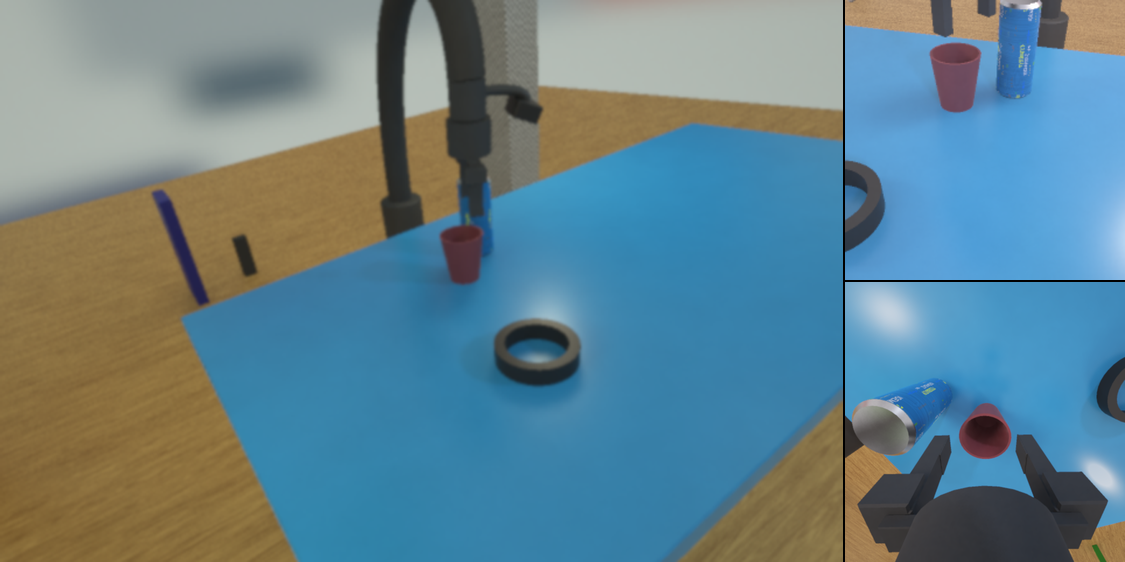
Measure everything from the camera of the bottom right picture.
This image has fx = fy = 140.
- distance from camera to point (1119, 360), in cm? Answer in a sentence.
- The depth is 20.9 cm.
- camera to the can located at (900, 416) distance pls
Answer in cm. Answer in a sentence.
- The depth is 11.3 cm.
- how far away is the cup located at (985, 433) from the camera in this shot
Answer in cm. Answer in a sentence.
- I'd say 24.2 cm.
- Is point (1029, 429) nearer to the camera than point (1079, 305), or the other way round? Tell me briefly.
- point (1079, 305)
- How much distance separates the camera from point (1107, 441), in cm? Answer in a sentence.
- It's 26.4 cm away.
